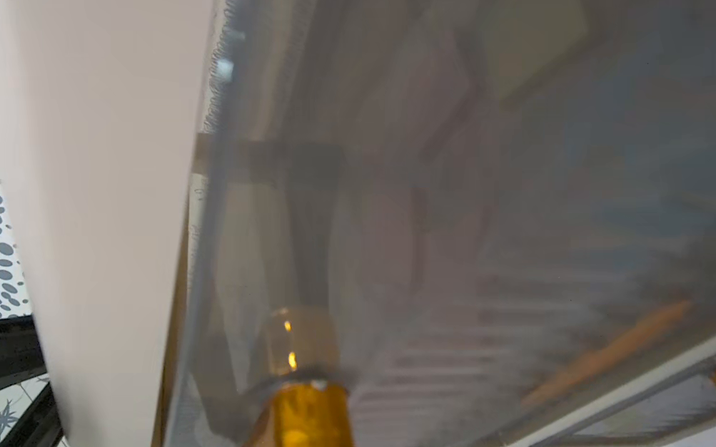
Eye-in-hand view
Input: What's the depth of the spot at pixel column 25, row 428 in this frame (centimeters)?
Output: ~12.6 centimeters
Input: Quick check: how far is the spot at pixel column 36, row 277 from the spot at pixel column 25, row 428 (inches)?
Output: ~2.5 inches
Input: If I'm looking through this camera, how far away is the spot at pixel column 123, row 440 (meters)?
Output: ~0.150 meters
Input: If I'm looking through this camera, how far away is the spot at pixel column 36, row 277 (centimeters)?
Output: ~9.2 centimeters
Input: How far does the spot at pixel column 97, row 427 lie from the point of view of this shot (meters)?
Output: ~0.141 meters
